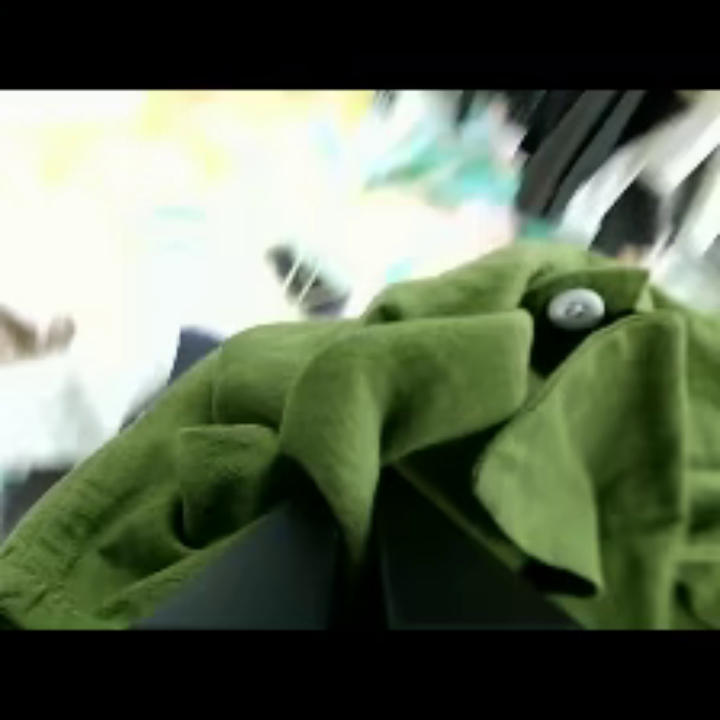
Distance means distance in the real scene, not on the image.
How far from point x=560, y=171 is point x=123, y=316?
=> About 0.661 m, straight-line.
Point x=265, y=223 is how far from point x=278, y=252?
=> About 0.040 m, straight-line.
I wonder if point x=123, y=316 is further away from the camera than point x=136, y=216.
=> No.
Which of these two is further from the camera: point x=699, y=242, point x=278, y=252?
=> The more distant is point x=699, y=242.
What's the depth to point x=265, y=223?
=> Approximately 0.825 m.
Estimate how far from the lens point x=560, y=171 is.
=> About 1.028 m from the camera.
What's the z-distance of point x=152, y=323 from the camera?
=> 0.649 m, roughly.
